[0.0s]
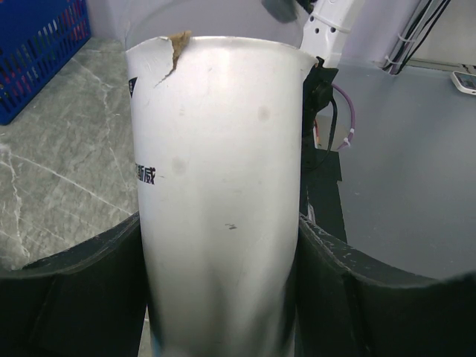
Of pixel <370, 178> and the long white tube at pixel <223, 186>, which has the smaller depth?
The long white tube at pixel <223, 186>.
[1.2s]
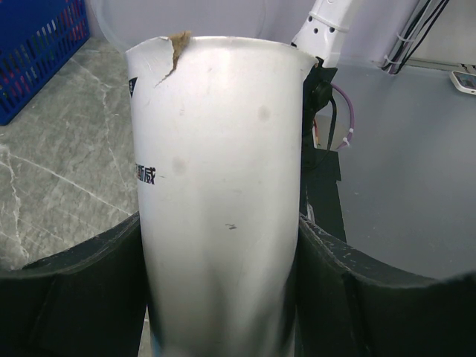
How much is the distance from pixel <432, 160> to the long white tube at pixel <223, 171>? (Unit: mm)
Approx. 572 millimetres.
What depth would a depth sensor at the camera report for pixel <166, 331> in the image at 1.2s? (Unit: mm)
Approx. 102 millimetres.
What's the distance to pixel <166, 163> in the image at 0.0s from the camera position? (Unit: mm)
Approx. 88 millimetres.
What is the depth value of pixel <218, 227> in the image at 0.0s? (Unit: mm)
Approx. 88 millimetres.
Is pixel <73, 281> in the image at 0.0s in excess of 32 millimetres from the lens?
Yes.
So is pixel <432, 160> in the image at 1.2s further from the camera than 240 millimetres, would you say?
Yes.
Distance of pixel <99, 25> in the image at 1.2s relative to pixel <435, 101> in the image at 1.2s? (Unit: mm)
Approx. 806 millimetres.
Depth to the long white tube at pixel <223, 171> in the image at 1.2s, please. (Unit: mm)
Approx. 85 millimetres.
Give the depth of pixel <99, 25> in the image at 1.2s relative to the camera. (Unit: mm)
Approx. 702 millimetres.
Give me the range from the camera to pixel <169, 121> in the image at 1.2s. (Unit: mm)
Approx. 85 millimetres.
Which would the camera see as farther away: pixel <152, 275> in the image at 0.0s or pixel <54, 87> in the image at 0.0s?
Pixel <54, 87> in the image at 0.0s.
